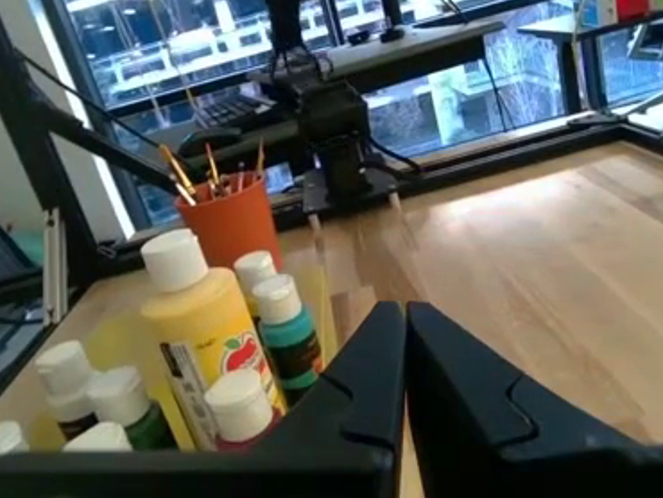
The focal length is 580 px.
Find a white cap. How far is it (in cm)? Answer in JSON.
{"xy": [174, 264], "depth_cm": 27.2}
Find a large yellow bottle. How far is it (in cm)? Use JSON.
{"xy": [194, 312], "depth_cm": 27.2}
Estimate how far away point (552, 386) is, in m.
0.362
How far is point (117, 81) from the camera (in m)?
3.754
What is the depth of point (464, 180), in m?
0.771
